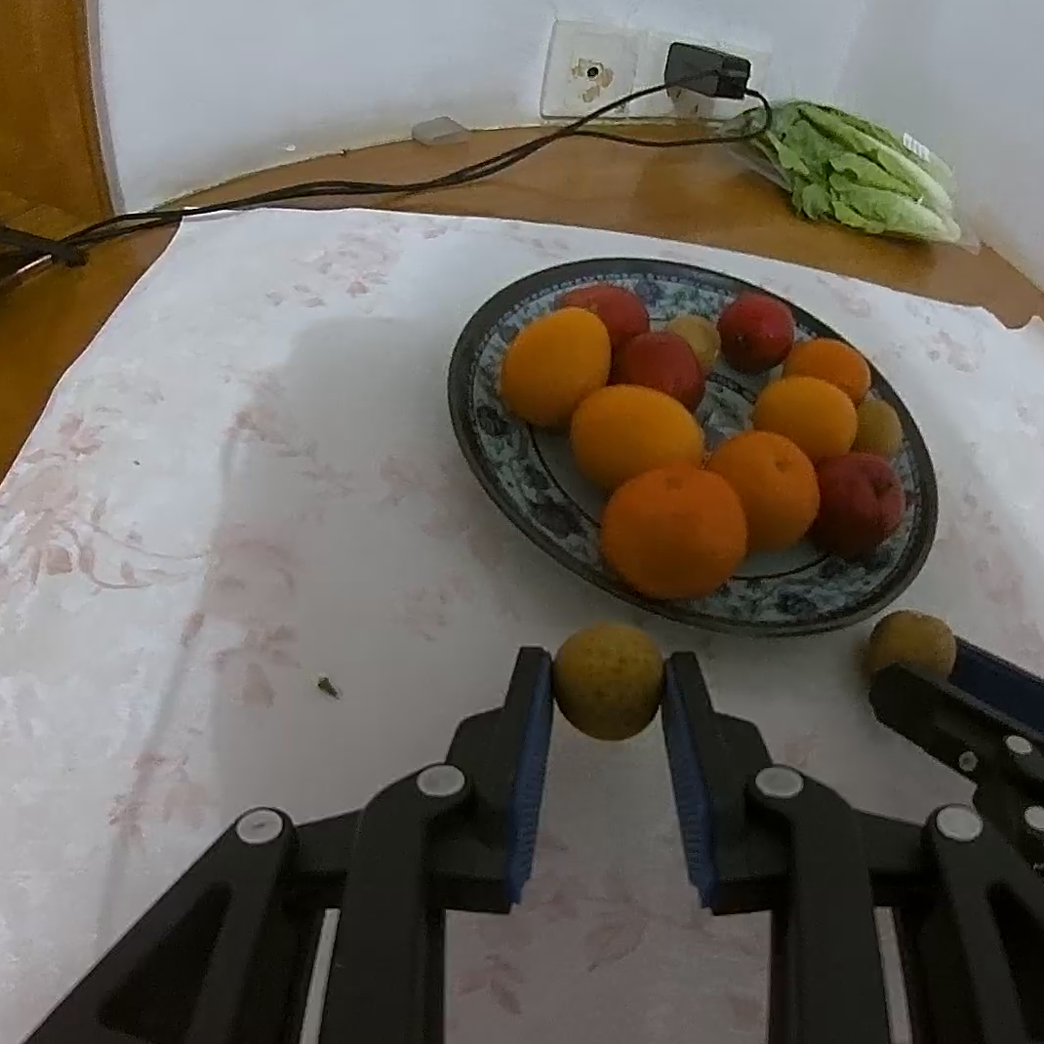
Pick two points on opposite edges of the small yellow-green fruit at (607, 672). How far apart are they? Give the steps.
Physical size ≈ 2.3 cm
Edge pixels: (603, 739), (611, 623)
Apparent size = √((611 − 603)² + (739 − 623)²) = 116 px
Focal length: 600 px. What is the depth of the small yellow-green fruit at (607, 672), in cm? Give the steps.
Depth = focal length × physical size / apparent size = 600 × 2.3 / 116 = 11.9 cm
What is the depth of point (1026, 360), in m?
0.324
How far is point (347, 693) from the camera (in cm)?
13.1
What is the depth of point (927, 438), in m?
0.241
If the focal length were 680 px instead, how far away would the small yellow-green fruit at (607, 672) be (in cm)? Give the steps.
Depth = focal length × physical size / apparent size = 680 × 2.3 / 116 = 13.5 cm
